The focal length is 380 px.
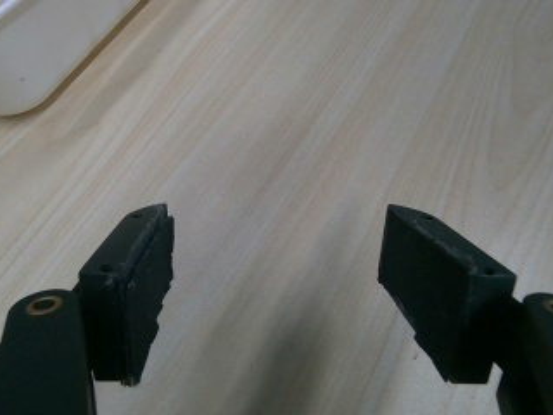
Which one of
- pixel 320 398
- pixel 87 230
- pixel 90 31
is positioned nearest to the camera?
pixel 320 398

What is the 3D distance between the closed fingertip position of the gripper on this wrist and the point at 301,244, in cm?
3.5

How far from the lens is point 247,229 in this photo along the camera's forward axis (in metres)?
0.15

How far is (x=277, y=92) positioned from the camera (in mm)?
181

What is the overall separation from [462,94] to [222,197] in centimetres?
12.2

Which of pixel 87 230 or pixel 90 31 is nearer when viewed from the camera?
pixel 87 230

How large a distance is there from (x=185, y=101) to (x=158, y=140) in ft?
0.08

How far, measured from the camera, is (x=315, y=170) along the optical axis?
0.16m

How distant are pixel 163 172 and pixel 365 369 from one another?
0.11 metres

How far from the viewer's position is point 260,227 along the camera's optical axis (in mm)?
150

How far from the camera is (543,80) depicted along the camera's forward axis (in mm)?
186

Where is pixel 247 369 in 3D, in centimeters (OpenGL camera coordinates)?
(-1.0, -5.5, -12.7)

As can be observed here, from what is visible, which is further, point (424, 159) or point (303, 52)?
point (303, 52)

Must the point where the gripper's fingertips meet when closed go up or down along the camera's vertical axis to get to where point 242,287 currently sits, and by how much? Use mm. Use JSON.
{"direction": "down", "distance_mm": 22}

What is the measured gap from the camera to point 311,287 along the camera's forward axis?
0.458ft

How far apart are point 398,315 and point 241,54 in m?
0.14

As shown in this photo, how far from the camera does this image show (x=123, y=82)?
0.601ft

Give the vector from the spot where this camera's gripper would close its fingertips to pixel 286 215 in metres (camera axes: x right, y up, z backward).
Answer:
(0.004, 0.004, -0.038)

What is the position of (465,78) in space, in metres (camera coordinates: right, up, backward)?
(0.089, 0.061, -0.186)

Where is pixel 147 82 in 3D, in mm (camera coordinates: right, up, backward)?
(-65, 63, -183)

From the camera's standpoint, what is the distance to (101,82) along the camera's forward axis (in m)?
0.18

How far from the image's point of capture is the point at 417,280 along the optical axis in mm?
88

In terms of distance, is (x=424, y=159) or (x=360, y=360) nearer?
(x=360, y=360)

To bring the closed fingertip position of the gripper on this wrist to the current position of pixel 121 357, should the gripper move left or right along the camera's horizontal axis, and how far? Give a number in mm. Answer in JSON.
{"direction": "left", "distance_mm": 28}

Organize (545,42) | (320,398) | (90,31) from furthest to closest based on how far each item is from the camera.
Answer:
(545,42) > (90,31) > (320,398)

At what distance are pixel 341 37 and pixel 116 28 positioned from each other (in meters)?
0.12
